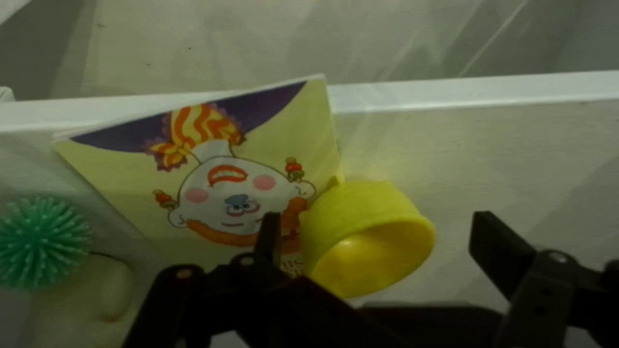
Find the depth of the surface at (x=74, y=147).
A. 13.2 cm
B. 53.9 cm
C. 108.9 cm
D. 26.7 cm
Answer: A
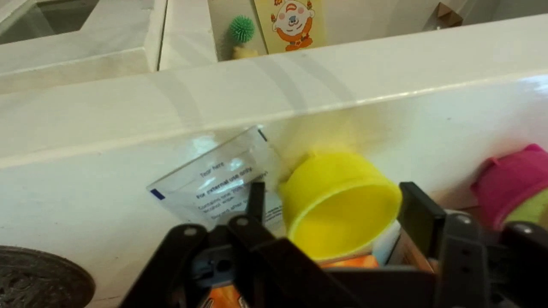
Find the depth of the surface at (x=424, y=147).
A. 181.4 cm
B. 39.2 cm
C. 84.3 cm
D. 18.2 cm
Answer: D
